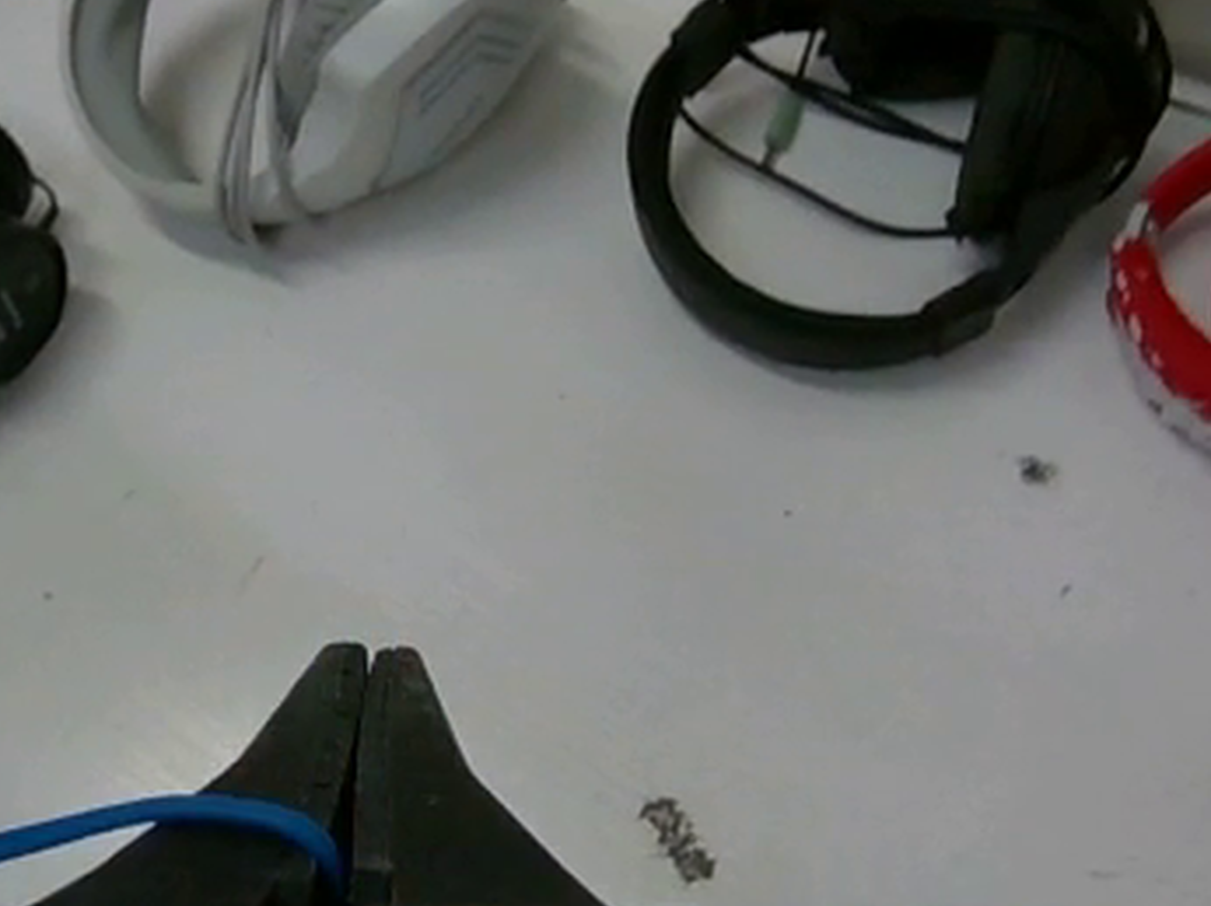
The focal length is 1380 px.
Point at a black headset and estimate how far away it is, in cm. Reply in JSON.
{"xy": [1009, 12], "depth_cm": 43.9}
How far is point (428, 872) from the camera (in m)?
0.085
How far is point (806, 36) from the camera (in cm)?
54.6
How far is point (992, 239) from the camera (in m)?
0.472
